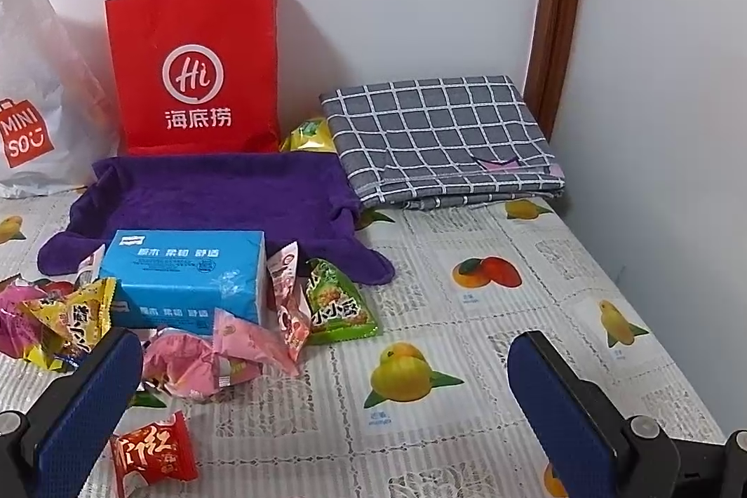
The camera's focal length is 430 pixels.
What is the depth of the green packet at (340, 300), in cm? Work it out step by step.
Physical size ≈ 6.2 cm
Edge pixels: (339, 271), (343, 340)
Size in the image = √((343 − 339)² + (340 − 271)²) = 69 px
Distance from the camera = focal length × physical size / size in the image = 430 × 6.2 / 69 = 38.6 cm
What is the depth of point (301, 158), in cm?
59.6
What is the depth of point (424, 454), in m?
0.274
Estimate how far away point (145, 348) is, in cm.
31.2
